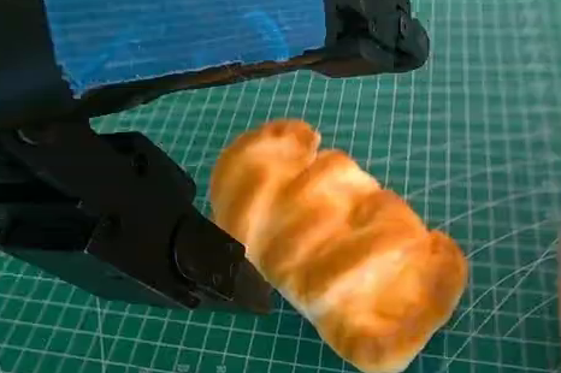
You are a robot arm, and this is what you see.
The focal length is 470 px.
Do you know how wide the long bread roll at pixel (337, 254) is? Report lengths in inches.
2.2 inches
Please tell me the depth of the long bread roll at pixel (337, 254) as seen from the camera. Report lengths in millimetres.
166 millimetres
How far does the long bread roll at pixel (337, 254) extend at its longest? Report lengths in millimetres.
107 millimetres
